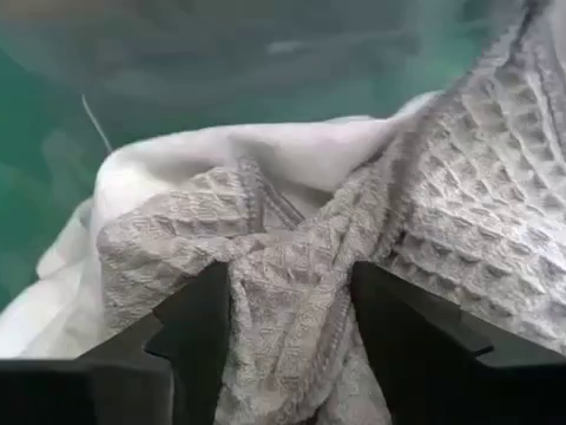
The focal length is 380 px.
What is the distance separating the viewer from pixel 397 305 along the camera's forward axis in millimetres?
82

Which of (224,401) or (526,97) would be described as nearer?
(224,401)

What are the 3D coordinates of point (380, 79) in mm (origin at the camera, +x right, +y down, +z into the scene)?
(55, -76, 222)

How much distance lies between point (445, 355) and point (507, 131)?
0.260 feet

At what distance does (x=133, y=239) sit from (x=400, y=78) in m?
0.183

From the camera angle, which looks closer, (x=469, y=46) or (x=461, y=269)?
(x=461, y=269)

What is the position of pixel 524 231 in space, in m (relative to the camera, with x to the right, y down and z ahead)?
(0.063, 0.005, 0.102)

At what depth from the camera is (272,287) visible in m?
0.105

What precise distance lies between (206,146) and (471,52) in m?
0.190

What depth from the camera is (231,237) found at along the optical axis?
4.57 inches

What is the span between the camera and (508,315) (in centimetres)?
9.4

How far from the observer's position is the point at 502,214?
106 millimetres

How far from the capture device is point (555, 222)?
4.24 inches

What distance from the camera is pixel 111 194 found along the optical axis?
4.51 inches

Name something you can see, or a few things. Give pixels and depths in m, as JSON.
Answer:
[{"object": "waffle towel", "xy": [283, 278], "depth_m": 0.107}]

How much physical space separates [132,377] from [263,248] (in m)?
0.072

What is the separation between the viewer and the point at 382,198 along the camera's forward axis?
11.4cm

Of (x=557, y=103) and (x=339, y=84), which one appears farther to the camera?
(x=339, y=84)
